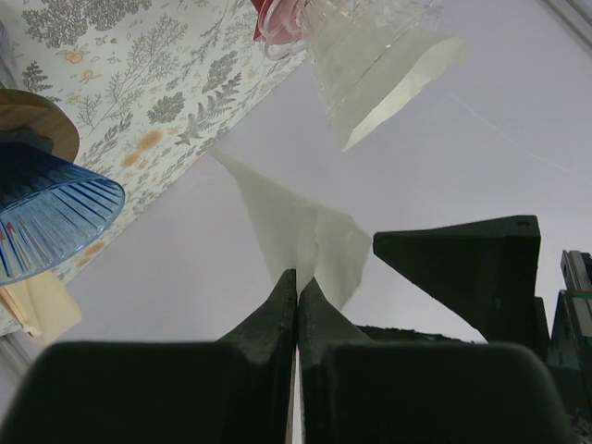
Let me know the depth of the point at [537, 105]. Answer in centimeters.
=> 65.1
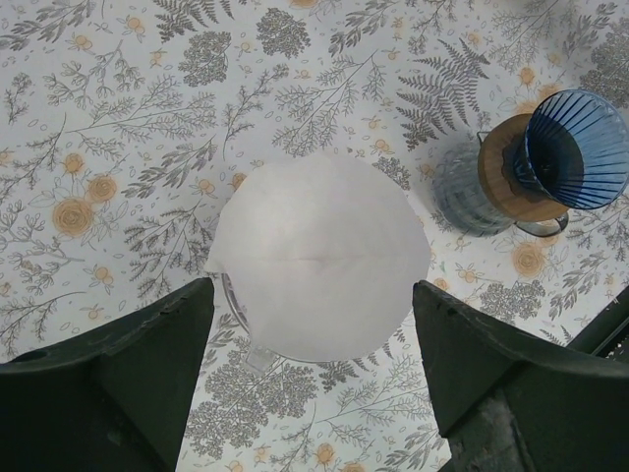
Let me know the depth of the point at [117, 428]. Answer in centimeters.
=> 7.8
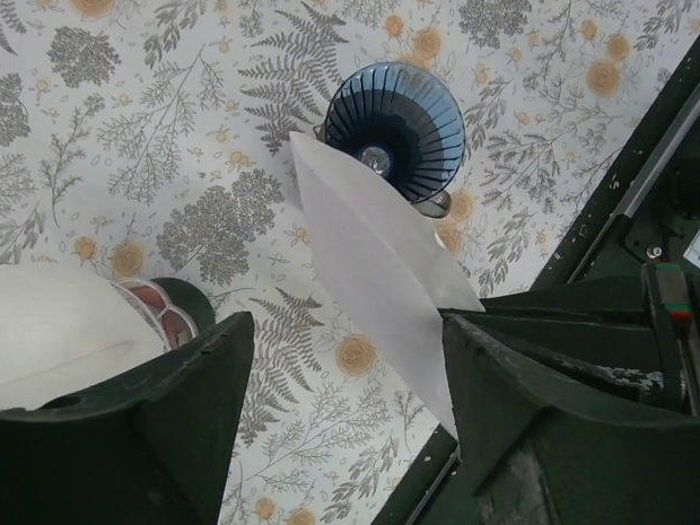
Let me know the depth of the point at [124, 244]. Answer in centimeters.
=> 41.5
